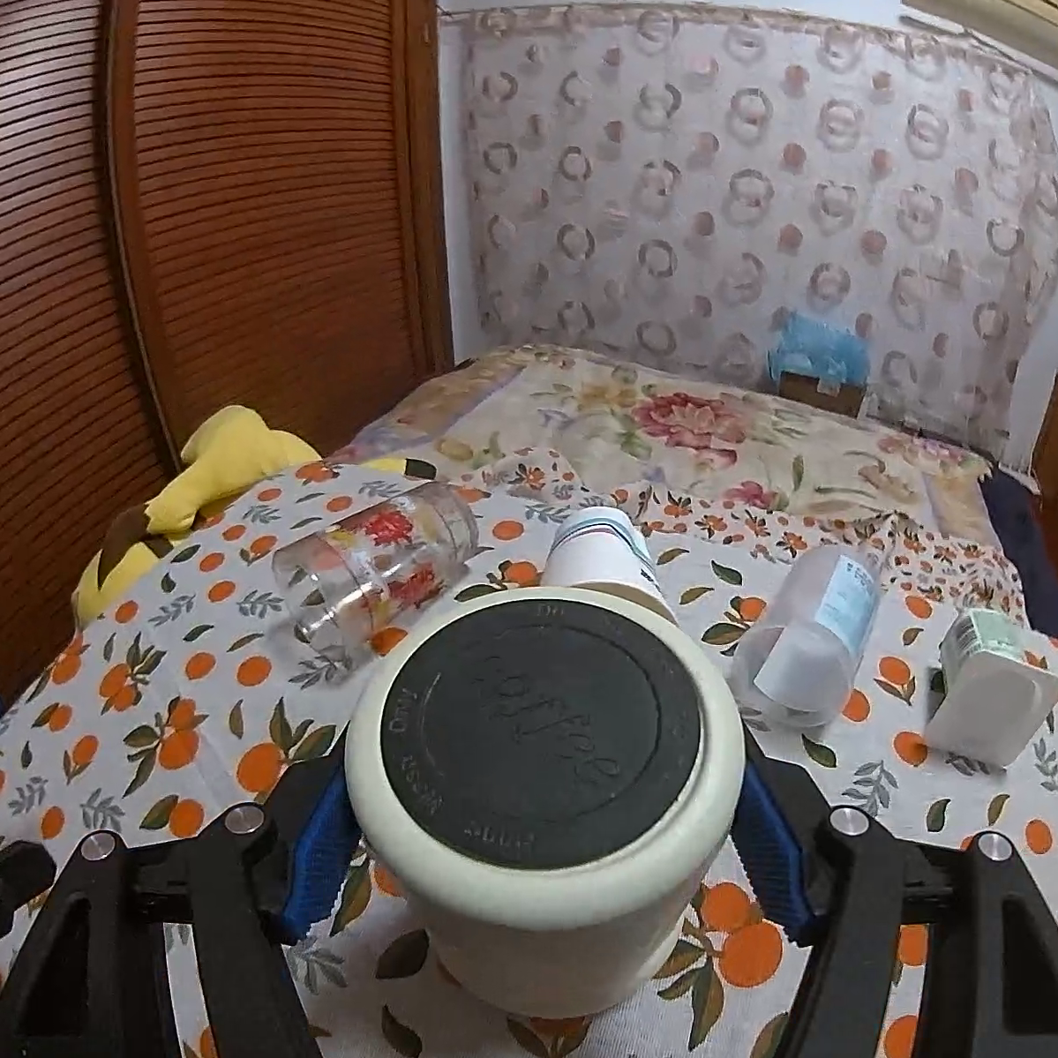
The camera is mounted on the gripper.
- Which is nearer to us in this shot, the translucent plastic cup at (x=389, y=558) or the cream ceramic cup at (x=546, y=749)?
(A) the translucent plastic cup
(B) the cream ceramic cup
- (B) the cream ceramic cup
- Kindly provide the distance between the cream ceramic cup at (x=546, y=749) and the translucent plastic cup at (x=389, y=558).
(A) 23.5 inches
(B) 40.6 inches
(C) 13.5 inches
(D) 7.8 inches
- (D) 7.8 inches
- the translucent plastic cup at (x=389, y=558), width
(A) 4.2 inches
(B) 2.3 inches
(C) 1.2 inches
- (B) 2.3 inches
